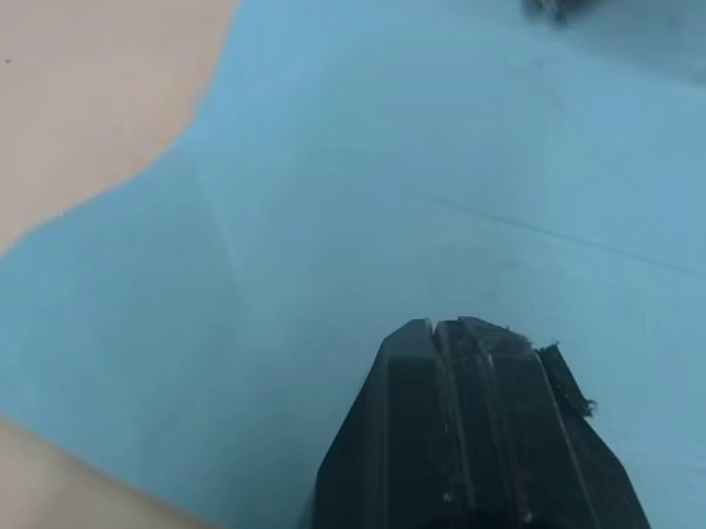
Operator: is the surface at (508, 300) closer than 0.2 metres to the camera
Answer in JSON.
Robot: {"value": true}
Operator: For this image, determine the depth of the surface at (89, 484). Measure in m. Answer in JSON.
Robot: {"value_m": 0.086}
Operator: Where along the depth axis is the surface at (87, 367), counting from the camera in m? Answer in JSON.
Robot: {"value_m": 0.089}
Operator: Would the surface at (672, 441) be more than 0.05 metres from the camera in this shot? Answer in JSON.
Robot: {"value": true}
